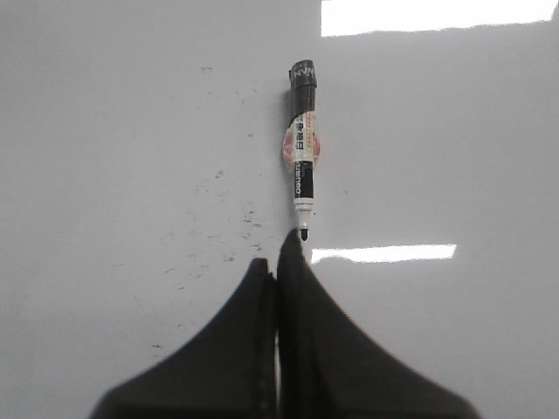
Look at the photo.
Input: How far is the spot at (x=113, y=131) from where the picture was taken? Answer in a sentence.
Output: The camera is 348 mm from the spot at (x=113, y=131).
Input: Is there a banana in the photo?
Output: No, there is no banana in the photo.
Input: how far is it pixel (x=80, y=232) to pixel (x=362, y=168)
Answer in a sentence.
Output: It's about 225 mm.
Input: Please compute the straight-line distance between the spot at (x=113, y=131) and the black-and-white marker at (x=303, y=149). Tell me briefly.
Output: ~156 mm
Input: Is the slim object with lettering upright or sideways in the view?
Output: Upright in the view
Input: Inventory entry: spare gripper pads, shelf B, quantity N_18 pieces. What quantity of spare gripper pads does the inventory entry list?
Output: The entry lists N_18 pieces.
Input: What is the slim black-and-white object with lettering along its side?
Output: A marker pen
